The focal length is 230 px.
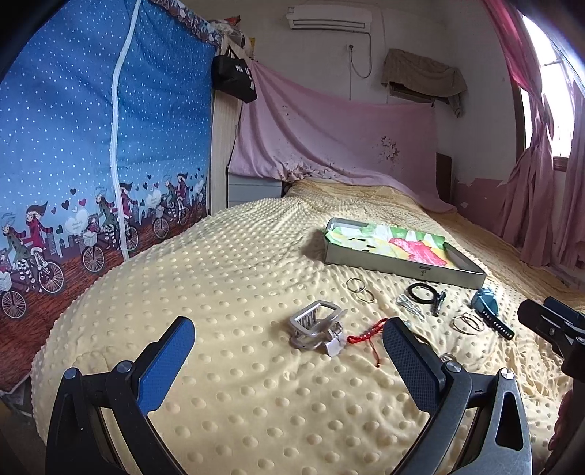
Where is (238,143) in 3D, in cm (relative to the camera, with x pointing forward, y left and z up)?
(152.0, 37.6, 83.8)

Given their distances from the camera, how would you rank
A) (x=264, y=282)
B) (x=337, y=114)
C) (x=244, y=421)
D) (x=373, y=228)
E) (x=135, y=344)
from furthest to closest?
1. (x=337, y=114)
2. (x=373, y=228)
3. (x=264, y=282)
4. (x=135, y=344)
5. (x=244, y=421)

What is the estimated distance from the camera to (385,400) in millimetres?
151

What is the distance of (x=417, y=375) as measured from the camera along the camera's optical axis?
0.067 meters

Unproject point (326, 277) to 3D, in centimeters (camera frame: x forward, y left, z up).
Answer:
(33.2, -5.6, -3.4)

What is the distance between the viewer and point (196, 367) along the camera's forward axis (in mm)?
166

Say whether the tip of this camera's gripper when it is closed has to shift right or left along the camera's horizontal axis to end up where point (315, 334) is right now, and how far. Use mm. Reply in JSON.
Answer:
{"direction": "right", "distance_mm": 26}

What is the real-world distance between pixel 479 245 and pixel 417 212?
0.389 metres

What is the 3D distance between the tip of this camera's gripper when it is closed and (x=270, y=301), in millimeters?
136

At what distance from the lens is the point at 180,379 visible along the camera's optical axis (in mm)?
150

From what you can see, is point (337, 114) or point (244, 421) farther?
point (337, 114)

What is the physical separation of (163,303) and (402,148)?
197.3cm

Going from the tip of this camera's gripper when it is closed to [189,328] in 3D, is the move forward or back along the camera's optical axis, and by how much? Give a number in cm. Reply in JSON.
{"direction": "back", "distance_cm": 2.9}

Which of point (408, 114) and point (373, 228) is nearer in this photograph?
point (373, 228)

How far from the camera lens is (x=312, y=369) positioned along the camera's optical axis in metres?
0.188

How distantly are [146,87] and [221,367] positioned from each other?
996 millimetres

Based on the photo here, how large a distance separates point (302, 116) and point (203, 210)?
1.139 metres

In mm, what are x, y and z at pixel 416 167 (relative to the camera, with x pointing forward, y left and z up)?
(1573, -1070, 733)

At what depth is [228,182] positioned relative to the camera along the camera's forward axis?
1552 mm

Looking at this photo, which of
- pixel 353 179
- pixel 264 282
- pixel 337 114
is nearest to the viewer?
pixel 264 282

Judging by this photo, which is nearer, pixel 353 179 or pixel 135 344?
pixel 135 344

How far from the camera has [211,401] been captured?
0.466 ft

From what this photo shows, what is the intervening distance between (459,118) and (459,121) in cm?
2.8

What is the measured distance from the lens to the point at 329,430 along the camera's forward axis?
0.131 metres

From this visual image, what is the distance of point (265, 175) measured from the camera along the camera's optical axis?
4.803 ft

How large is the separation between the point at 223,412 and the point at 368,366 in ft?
0.450

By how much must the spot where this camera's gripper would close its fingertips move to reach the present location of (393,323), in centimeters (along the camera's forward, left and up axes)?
(-3.5, -5.0, 0.2)
